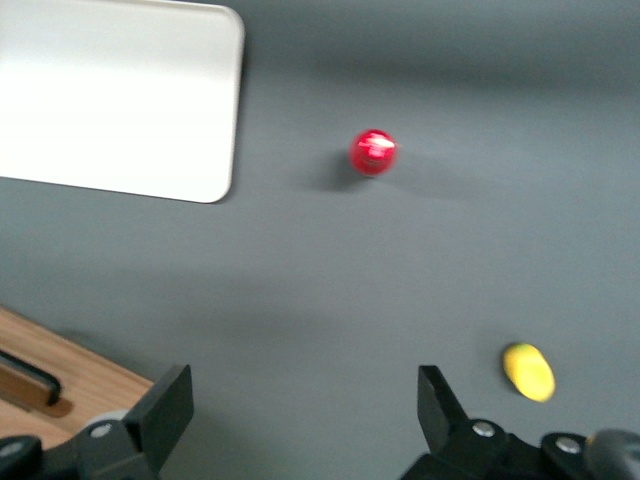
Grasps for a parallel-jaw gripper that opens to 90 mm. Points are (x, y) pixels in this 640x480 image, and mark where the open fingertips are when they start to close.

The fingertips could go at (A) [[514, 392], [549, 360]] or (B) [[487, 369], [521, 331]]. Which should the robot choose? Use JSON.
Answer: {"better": "A", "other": "slips"}

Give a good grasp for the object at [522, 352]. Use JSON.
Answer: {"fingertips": [[502, 380], [548, 357]]}

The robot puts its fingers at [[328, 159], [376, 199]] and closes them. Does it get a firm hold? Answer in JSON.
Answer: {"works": false, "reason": "misses"}

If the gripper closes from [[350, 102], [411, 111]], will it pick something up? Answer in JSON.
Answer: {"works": false, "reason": "misses"}

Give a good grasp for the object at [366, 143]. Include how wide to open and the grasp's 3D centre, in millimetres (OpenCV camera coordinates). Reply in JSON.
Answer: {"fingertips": [[348, 133], [397, 172]], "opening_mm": 66, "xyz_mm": [51, -92, 405]}

